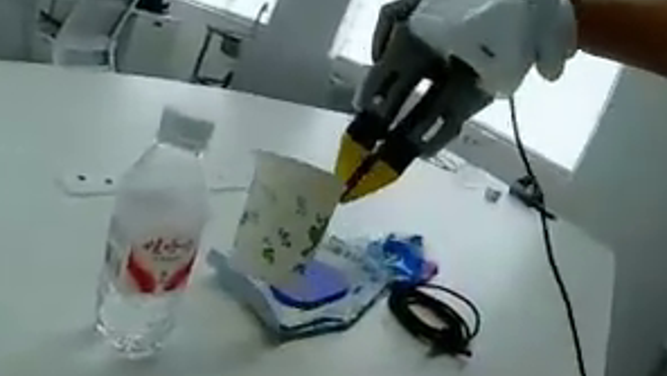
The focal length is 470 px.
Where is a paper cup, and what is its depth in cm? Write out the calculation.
Position in the image: (289, 208)
Edge pixels: (270, 282), (301, 162)
Span in the image = √((301 - 270)² + (282 - 162)²) = 124 px
Physical span ≈ 8.1 cm
Depth = focal length · physical span / span in the image = 470 · 8.1 / 124 = 30.7 cm
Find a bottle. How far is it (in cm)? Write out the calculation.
Position in the image: (161, 208)
Edge pixels: (111, 220), (198, 246)
Span in the image = √((198 - 111)² + (246 - 220)²) = 91 px
Physical span ≈ 5.7 cm
Depth = focal length · physical span / span in the image = 470 · 5.7 / 91 = 29.4 cm
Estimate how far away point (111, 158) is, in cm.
60.1
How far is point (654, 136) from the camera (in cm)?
193.8
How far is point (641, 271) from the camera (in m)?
2.033
